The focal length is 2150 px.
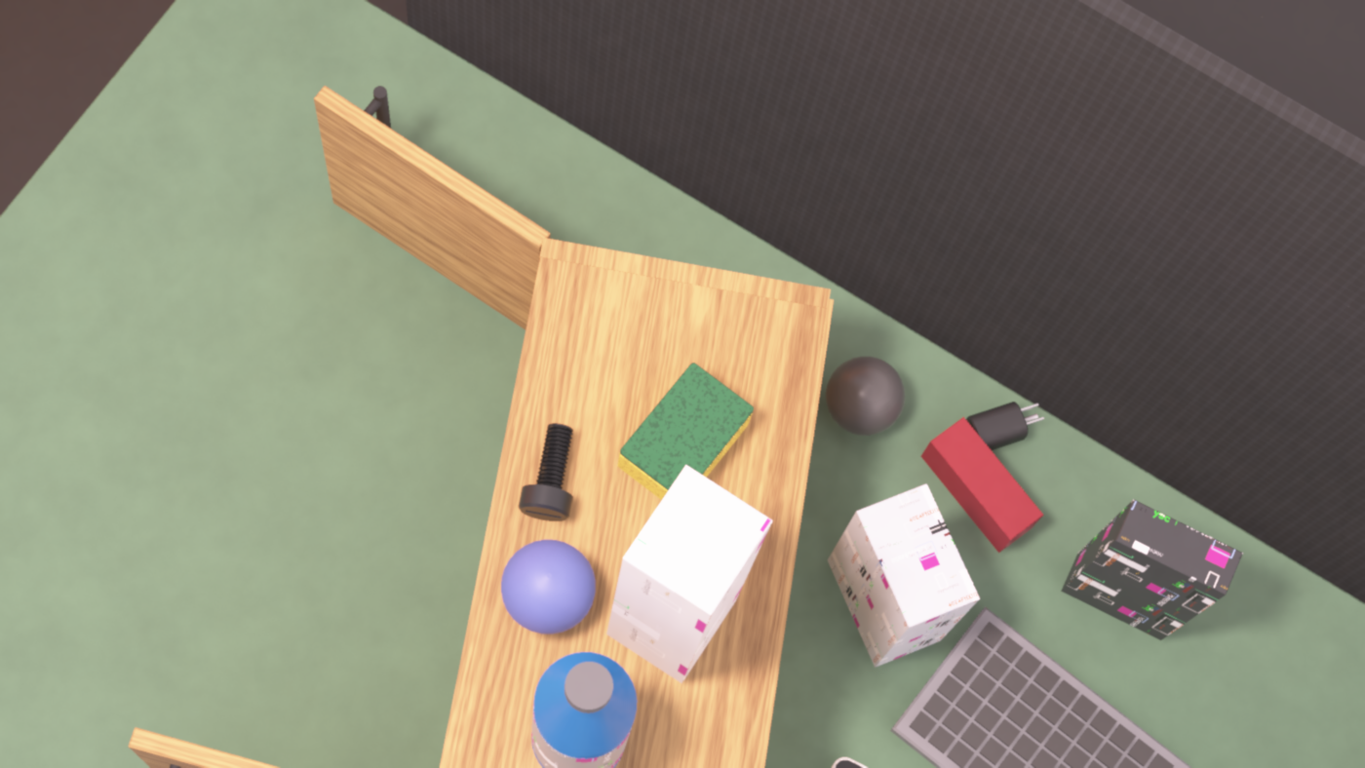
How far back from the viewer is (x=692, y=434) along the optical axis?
1.558 meters

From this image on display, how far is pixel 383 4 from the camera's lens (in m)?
2.941

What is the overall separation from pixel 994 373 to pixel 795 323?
87.8cm

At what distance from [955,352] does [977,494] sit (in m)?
0.720

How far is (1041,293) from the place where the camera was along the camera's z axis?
223.3cm

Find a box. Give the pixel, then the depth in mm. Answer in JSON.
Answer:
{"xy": [684, 573], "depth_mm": 1330}

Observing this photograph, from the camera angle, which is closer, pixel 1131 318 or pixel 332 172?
pixel 332 172

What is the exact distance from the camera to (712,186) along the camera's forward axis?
8.096ft

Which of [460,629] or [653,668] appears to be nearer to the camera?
[653,668]

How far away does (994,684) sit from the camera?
1752 mm

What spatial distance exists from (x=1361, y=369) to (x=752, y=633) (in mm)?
756

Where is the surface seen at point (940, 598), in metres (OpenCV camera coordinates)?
(0.195, 0.162, 1.625)

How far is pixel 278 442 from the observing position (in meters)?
1.786

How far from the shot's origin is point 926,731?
173.5 cm

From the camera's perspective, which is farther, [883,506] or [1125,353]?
[1125,353]

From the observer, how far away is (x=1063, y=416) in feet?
8.075

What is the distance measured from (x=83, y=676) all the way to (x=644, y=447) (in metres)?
0.513

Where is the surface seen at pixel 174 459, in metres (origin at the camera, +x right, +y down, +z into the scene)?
(-0.419, 0.062, 1.775)

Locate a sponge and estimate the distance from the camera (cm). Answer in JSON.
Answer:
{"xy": [684, 431], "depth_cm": 155.9}
